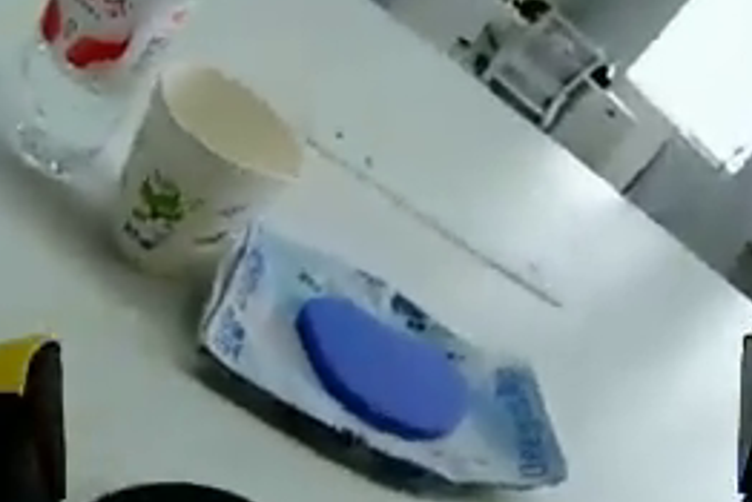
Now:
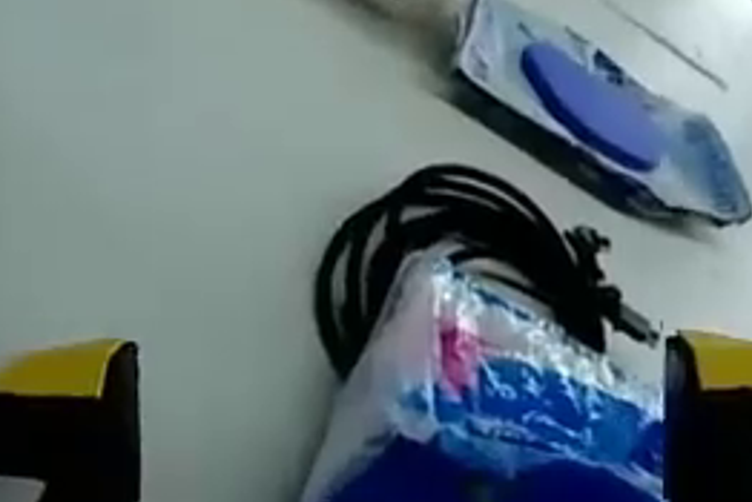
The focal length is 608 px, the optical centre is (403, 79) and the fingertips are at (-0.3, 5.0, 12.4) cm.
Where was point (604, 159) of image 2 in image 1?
[381, 438]
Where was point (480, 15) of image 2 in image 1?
[245, 271]
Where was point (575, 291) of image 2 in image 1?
out of view
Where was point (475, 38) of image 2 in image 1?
[233, 303]
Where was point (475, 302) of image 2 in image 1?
out of view
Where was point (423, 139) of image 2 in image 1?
[151, 427]
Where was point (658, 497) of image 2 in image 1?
out of view
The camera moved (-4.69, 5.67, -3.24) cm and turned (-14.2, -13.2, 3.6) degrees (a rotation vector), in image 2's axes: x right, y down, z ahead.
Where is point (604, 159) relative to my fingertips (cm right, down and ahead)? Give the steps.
Match in image 1: (381, 438)
Lens distortion: too large to triangulate
Depth by eye ≈ 30.2 cm
Right of the camera ≈ 10.5 cm
Down from the camera ≈ 4.1 cm
Offset = (right, down, depth) - fingertips = (10.5, 4.1, 30.2) - (-0.3, 5.0, 12.4) = (10.8, -0.9, 17.8) cm
Would the fingertips close on that exact spot? no
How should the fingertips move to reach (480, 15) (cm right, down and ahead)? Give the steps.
Match in image 1: (245, 271)
Lens distortion: too large to triangulate
Depth by eye ≈ 32.3 cm
Right of the camera = (x - centre x) · depth / focal length = (480 - 403) · 32.3 / 608 = 4.1 cm
Down from the camera = (y - centre y) · depth / focal length = (15 - 79) · 32.3 / 608 = -3.4 cm
Offset = (right, down, depth) - fingertips = (4.1, -3.4, 32.3) - (-0.3, 5.0, 12.4) = (4.4, -8.4, 19.9) cm
Would the fingertips close on that exact spot? no
